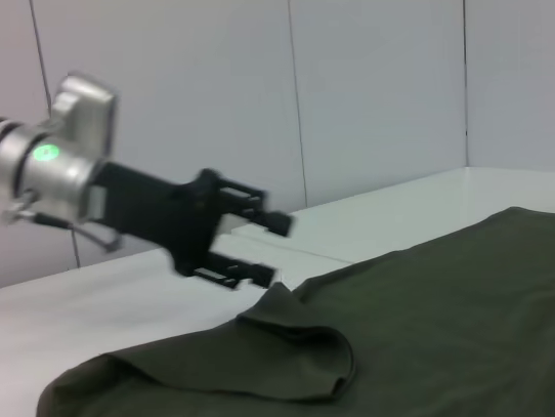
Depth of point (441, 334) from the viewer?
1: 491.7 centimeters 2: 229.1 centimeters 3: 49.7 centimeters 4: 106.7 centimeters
3
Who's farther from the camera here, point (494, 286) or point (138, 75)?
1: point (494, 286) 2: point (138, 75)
2
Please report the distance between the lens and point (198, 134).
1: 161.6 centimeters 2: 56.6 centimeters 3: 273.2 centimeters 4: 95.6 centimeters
4
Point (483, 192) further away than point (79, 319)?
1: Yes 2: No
1
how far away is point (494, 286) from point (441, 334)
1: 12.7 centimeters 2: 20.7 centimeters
1
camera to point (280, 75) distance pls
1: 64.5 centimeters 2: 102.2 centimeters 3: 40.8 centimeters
2
